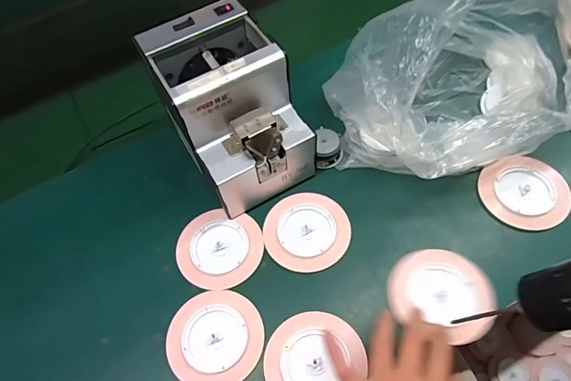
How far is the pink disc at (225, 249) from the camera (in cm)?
43.9
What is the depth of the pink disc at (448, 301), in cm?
39.7
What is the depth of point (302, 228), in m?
0.439
